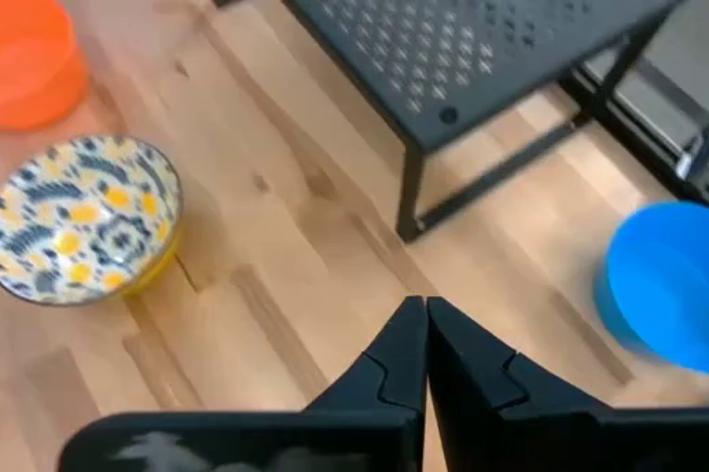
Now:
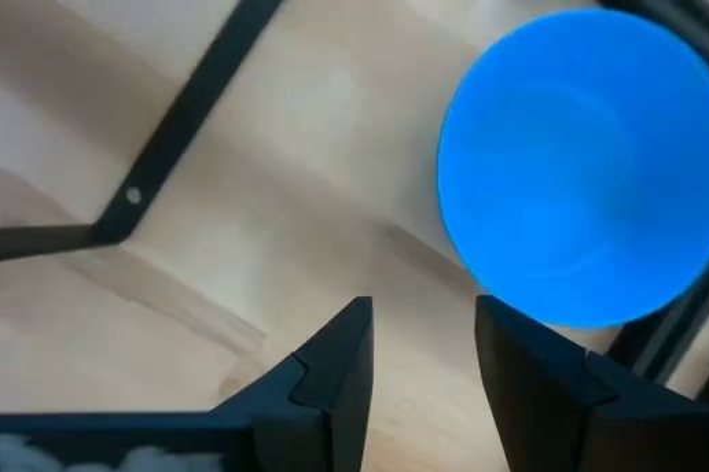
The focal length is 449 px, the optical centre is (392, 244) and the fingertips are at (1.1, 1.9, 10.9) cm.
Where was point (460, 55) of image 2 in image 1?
[615, 218]
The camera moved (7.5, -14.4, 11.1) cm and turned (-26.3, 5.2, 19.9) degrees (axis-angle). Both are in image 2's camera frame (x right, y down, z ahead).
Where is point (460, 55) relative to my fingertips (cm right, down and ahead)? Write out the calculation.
In image 1: (615, 218)
Lens distortion: small
Without the rotation = (615, 218) rotated by (26.3, -5.2, -19.9) degrees = (539, -86)
Parallax in y = -86 − 55 = -141 px
Pixels from centre = -86 − 244 = -330 px
Depth = (focal length × move down − pixels from centre × move ahead) / parallax = (449 × (-14.4) − (-330) × 11.1) / (-141) = (-6465.6 − (-3663)) / (-141) = -2802.6 / (-141) = 19.9 cm
Right of the camera ≈ 3.1 cm
Down from the camera ≈ -8.5 cm
Offset = (right, down, depth) − fingertips = (3.1, -8.5, 19.9) − (1.1, 1.9, 10.9) = (2.0, -10.4, 9.0) cm
Would closing now pinch that exact spot? no
